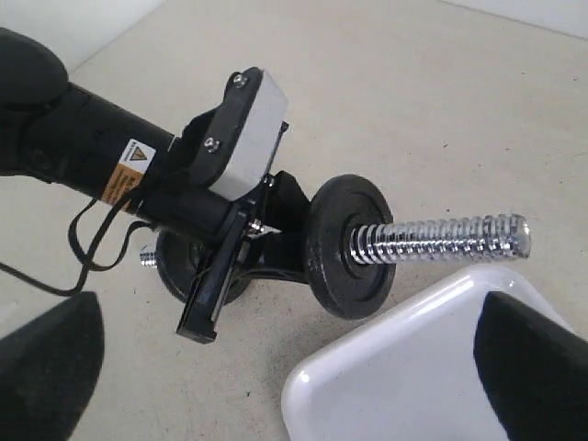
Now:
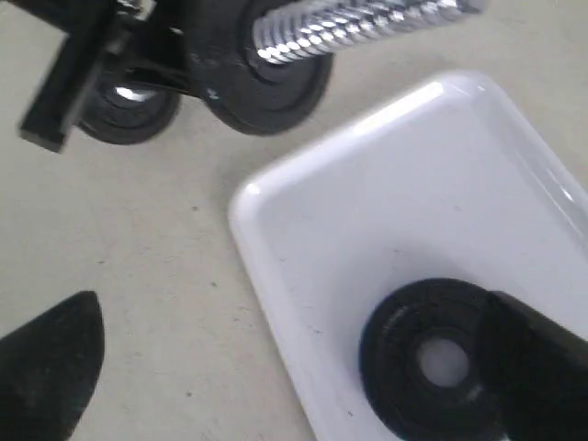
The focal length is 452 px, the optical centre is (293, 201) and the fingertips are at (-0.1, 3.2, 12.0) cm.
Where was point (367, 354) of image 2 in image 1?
out of view
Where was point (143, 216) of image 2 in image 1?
[199, 399]
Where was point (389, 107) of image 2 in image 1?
[431, 296]
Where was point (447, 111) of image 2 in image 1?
[483, 301]
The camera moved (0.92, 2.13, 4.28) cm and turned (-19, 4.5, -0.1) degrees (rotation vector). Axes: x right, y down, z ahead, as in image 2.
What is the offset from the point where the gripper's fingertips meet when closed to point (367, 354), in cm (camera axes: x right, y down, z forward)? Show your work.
In image 1: out of view, so can't triangulate
Depth: about 26.4 cm
Right of the camera = (x - centre x) * depth / focal length = (367 - 293) * 26.4 / 452 = 4.3 cm
Down from the camera = (y - centre y) * depth / focal length = (354 - 201) * 26.4 / 452 = 8.9 cm
From the fingertips = (right, down, depth) - fingertips = (4.3, 8.9, 26.4) - (-0.1, 3.2, 12.0) = (4.4, 5.7, 14.4) cm
Would the fingertips close on that exact spot? no
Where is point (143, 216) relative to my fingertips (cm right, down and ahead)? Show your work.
In image 1: (199, 399)
Lens distortion: small
With the camera's turn undone = (199, 399) rotated by (19, -4.5, 0.1) degrees = (170, 240)
Disparity in x = 170 - 143 = 27 px
Pixels from centre = 170 - 293 = -123 px
Depth = (focal length * move right - pixels from centre * move ahead) / disparity = (452 * 0.92 - (-123) * 4.28) / 27 = (415.84 - (-526.44)) / 27 = 942.28 / 27 = 34.9 cm
Right of the camera = (x - centre x) * depth / focal length = (143 - 293) * 34.9 / 452 = -11.6 cm
Down from the camera = (y - centre y) * depth / focal length = (216 - 201) * 34.9 / 452 = 1.2 cm
From the fingertips = (right, down, depth) - fingertips = (-11.6, 1.2, 34.9) - (-0.1, 3.2, 12.0) = (-11.5, -2.0, 22.9) cm
Would the fingertips close on that exact spot? no
